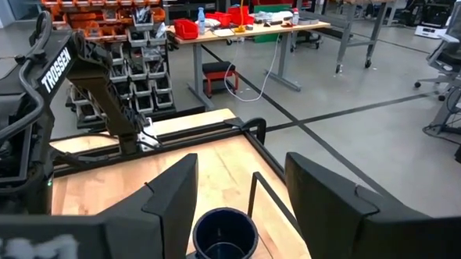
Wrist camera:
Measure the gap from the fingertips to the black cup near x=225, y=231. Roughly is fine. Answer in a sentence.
Right now, the black cup near x=225, y=231 is 39 centimetres from the gripper tips.
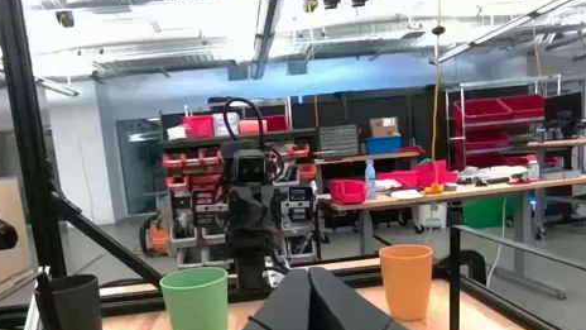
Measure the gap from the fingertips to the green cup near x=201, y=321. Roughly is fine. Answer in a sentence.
Right now, the green cup near x=201, y=321 is 41 centimetres from the gripper tips.
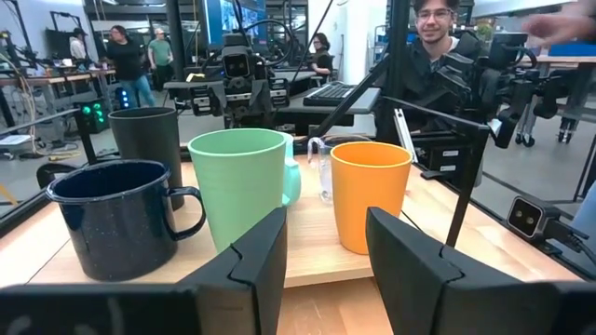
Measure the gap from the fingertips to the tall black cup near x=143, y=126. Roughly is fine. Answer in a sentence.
Right now, the tall black cup near x=143, y=126 is 30 centimetres from the gripper tips.
